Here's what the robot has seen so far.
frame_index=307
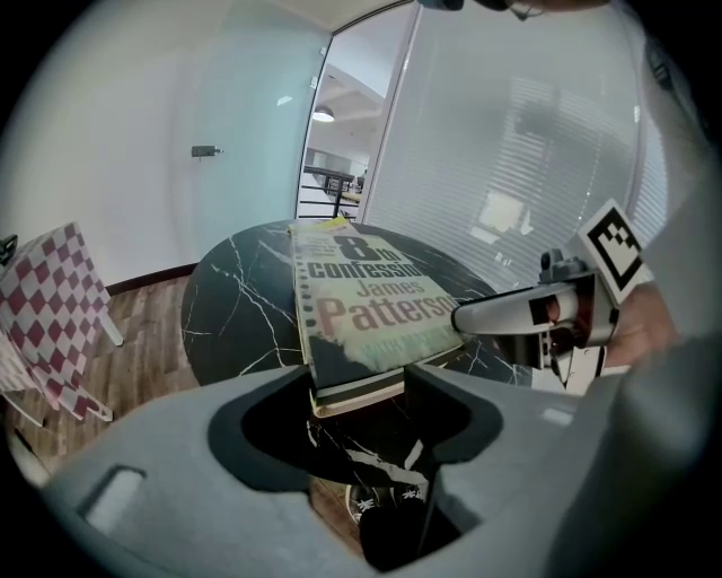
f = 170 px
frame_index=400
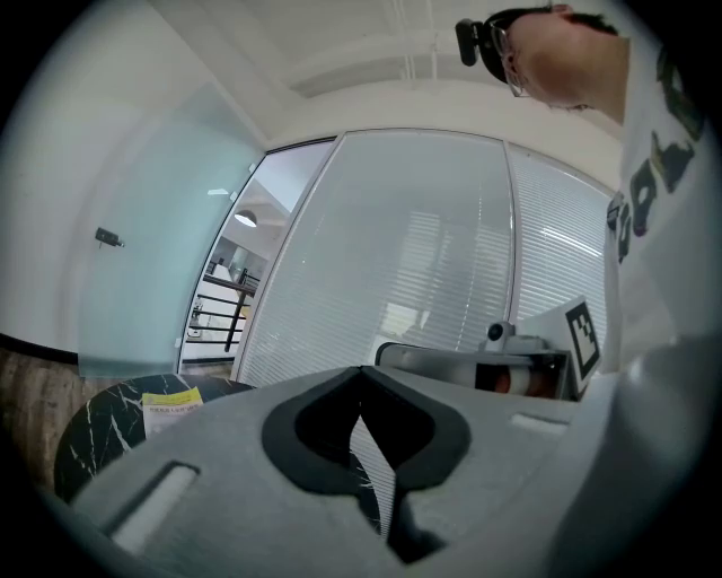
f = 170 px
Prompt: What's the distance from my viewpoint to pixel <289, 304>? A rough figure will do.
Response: Estimated at 74 cm.

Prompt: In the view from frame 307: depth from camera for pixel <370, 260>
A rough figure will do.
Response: It's about 18 cm away.

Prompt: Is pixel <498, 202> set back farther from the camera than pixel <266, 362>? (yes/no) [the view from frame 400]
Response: No

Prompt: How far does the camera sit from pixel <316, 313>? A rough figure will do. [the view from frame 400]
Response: Close to 68 cm.

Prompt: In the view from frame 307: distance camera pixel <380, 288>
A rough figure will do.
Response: Roughly 16 cm.

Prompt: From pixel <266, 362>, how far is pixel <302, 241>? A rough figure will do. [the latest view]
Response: Roughly 62 cm.

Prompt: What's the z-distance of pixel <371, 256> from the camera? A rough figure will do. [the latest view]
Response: I'd say 66 cm.

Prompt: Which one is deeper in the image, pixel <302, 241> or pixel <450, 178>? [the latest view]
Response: Pixel <302, 241> lies farther out.

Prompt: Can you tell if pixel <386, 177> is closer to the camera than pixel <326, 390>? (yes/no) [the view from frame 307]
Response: No

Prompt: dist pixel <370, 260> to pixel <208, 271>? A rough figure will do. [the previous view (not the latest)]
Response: It comes to 29 cm.

